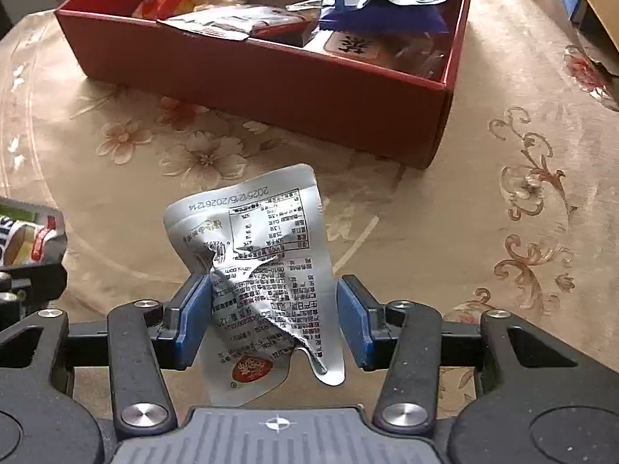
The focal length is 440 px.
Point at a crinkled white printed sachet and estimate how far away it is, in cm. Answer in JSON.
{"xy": [256, 233], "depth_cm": 14.7}
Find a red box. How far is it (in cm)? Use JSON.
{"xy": [388, 113], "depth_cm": 23.0}
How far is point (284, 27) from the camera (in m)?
0.284
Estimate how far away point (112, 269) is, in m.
0.240
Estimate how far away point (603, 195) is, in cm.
23.1
